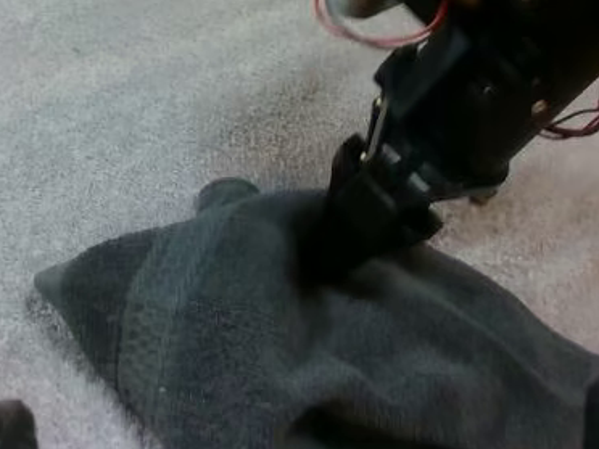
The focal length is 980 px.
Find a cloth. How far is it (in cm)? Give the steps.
Position in the image: (411, 356)
Edge pixels: (63, 317), (533, 317)
Size in pixels = 533 - 63 = 470 px
Physical size ≈ 23.6 cm
Depth = focal length × physical size / size in pixels = 980 × 23.6 / 470 = 49.2 cm
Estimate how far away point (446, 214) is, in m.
0.547
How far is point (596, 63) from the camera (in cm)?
38.7
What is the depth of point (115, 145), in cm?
54.4
